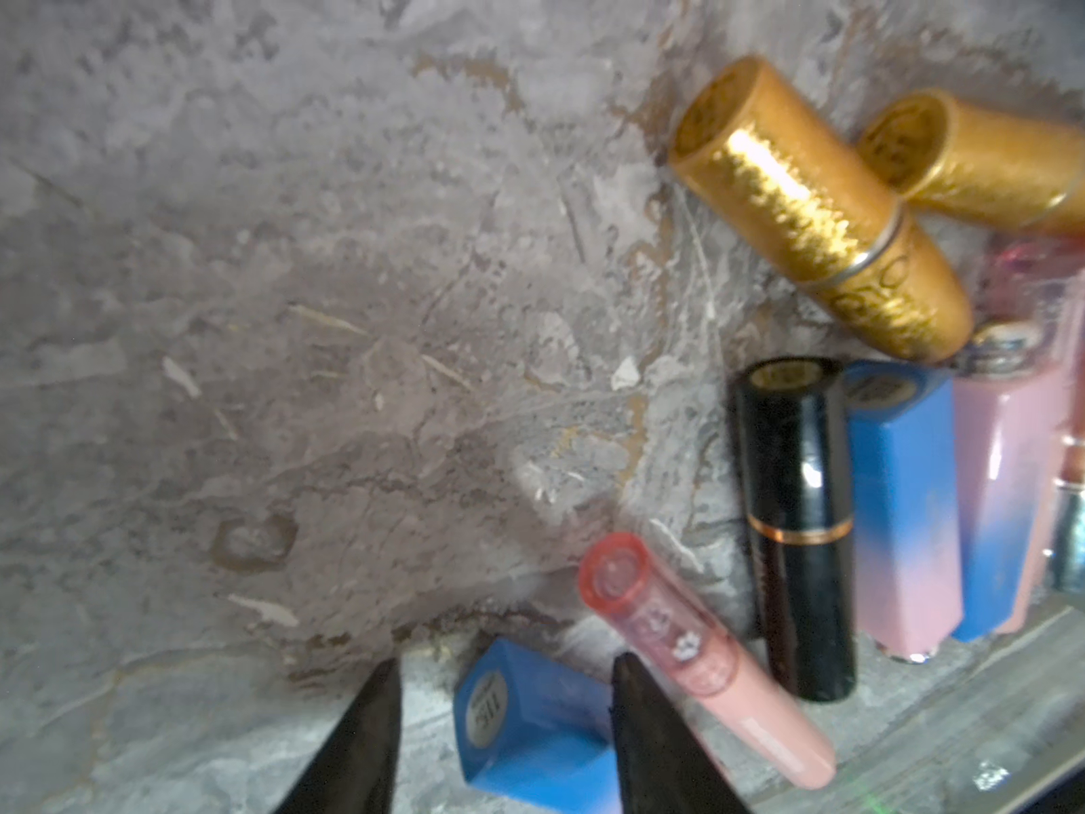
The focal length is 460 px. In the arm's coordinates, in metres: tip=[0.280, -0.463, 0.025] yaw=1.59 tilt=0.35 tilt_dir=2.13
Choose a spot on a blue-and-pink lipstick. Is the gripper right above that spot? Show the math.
Blue-and-pink lipstick: pixel (529, 732)
Where the gripper would land: (507, 674)
Gap right in the image ≈ 0.000 m
Gap up in the image ≈ -0.001 m
Image right, in the arm's axes = (cos(yaw), sin(yaw)) = (cos(1.59), sin(1.59)) = (-0.019, 1.000)
Image up, in the arm's axes = (-sin(yaw), cos(yaw)) = (-1.000, -0.019)
Move = gap right × image right + gap up × image up = 0.000 × (-0.019, 1.000) + (-0.001) × (-1.000, -0.019) = (0.001, 0.000) m
Target = tip + move = (0.280, -0.463) + (0.001, 0.000) = (0.281, -0.463) m
Length of the move = √(0.001² + 0.000²) = 0.001 m
Lined up (within 0.02 m)? 0.001 < 0.02, so yes
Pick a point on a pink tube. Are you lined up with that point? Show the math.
Pink tube: pixel (699, 662)
Where the gripper would land: (507, 674)
Gap right in the image ≈ 0.039 m
Gap up in the image ≈ 0.000 m
Image right, in the arm's axes = (cos(yaw), sin(yaw)) = (cos(1.59), sin(1.59)) = (-0.019, 1.000)
Image up, in the arm's axes = (-sin(yaw), cos(yaw)) = (-1.000, -0.019)
Move = gap right × image right + gap up × image up = 0.039 × (-0.019, 1.000) + 0.000 × (-1.000, -0.019) = (-0.001, 0.039) m
Target = tip + move = (0.280, -0.463) + (-0.001, 0.039) = (0.279, -0.424) m
Length of the move = √((-0.001)² + 0.039²) = 0.039 m
Lined up (within 0.02 m)? 0.039 ≥ 0.02, so no
